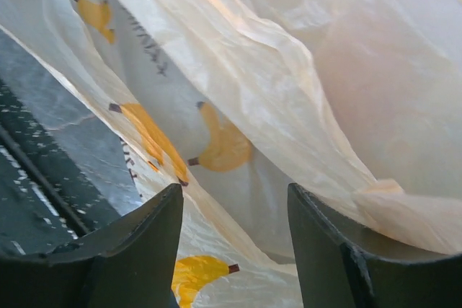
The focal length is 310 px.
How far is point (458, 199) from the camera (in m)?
0.21
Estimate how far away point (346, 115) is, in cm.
23.1
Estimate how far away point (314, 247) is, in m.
0.10
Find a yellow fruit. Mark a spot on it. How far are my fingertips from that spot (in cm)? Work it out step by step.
Where the fingertips would meet: at (235, 190), depth ~ 14.9 cm
Yellow fruit: at (227, 153), depth ~ 22.7 cm
Forward = object depth - fingertip depth = 22.7 - 14.9 = 7.8 cm
Right of the fingertips ~ -0.6 cm
Down from the fingertips ~ -1.8 cm
Straight-line distance = sqrt(forward**2 + right**2 + down**2) = sqrt(7.8**2 + (-0.6)**2 + (-1.8)**2) = 8.0 cm
